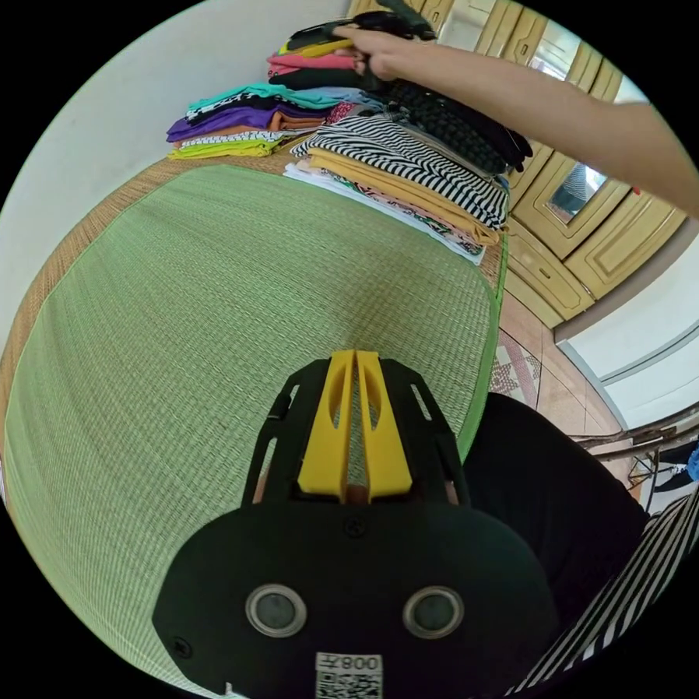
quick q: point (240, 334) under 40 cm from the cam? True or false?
True.
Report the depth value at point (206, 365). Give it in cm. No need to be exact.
16 cm, roughly.
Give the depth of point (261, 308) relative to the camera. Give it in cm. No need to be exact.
18 cm, roughly.
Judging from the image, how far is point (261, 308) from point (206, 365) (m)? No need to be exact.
Just about 0.07 m.
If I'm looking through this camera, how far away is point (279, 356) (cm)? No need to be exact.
Depth: 17 cm.
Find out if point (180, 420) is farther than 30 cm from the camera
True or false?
False.
